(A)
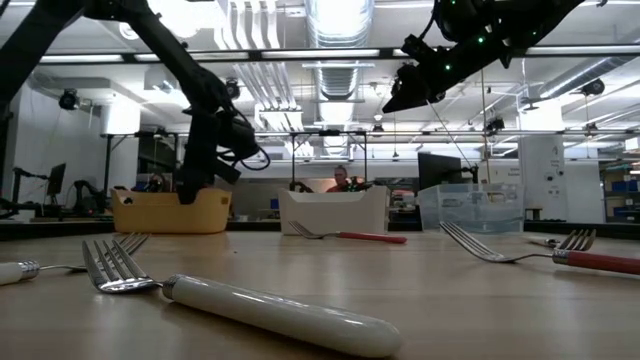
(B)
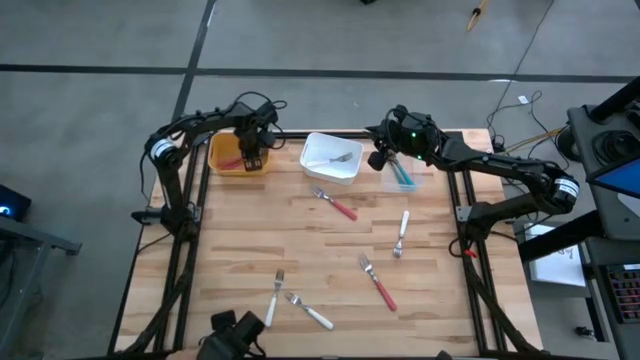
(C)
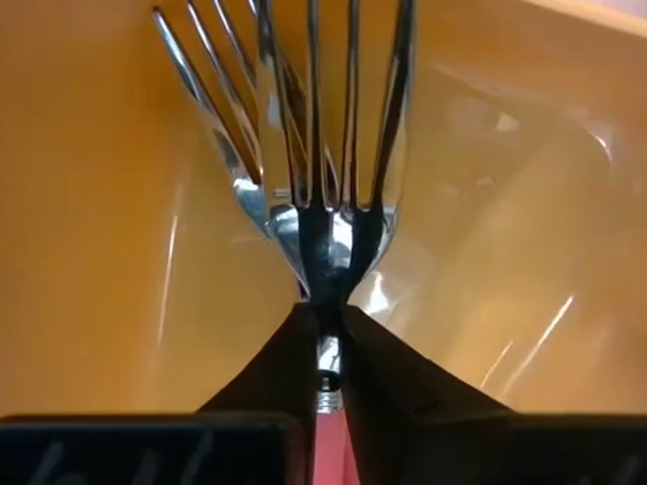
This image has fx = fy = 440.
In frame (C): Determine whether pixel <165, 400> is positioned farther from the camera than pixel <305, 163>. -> Yes
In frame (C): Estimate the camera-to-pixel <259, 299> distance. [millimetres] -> About 131 millimetres
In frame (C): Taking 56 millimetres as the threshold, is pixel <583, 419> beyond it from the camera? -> No
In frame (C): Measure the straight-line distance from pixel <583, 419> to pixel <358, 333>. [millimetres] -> About 52 millimetres
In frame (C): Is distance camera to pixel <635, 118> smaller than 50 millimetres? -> No
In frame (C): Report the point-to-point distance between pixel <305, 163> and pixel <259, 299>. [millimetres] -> About 50 millimetres
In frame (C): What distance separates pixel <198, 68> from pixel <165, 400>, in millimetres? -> About 110 millimetres
